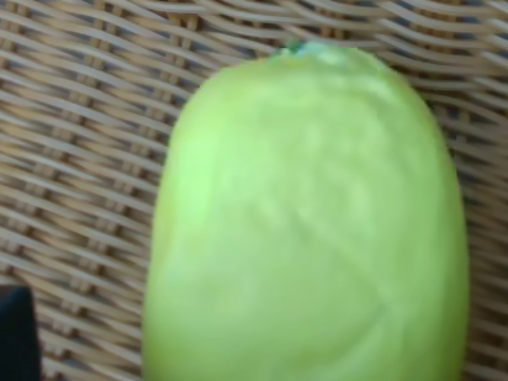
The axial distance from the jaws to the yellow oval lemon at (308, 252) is 0.3 in.
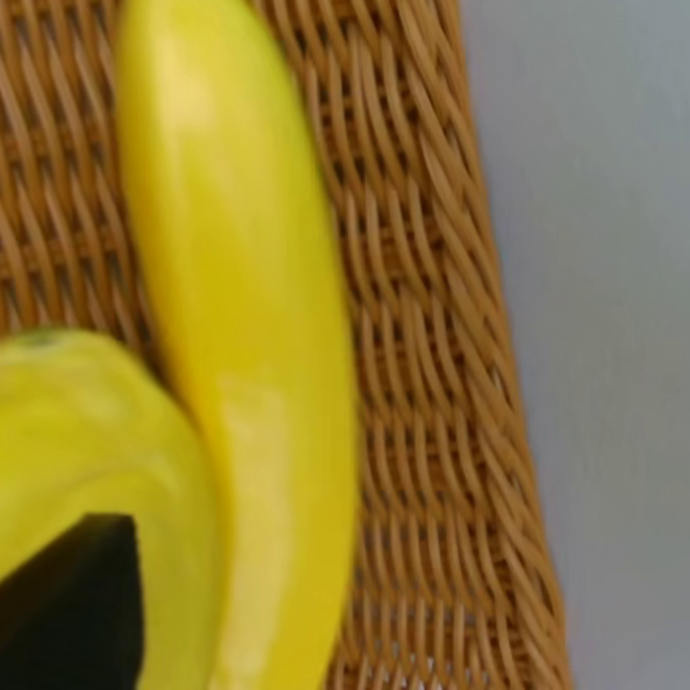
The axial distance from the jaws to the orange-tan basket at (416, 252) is 3.0 in.
